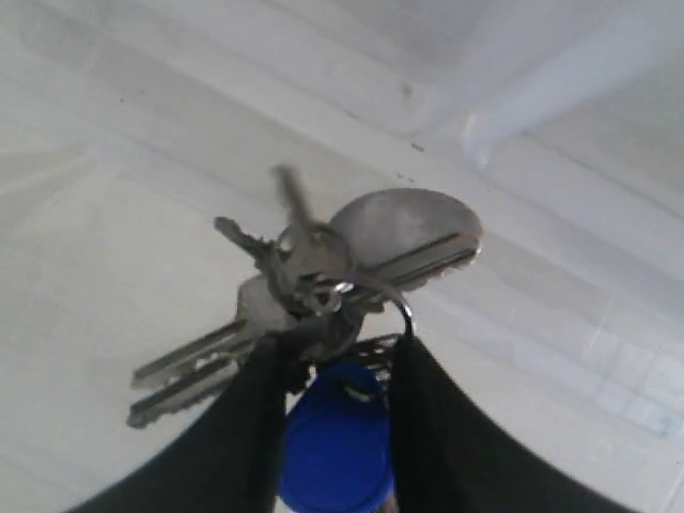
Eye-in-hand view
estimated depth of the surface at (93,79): 21.3 centimetres
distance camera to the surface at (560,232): 22.7 centimetres
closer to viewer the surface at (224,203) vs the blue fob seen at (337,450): the blue fob seen at (337,450)
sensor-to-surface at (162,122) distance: 21.5 centimetres
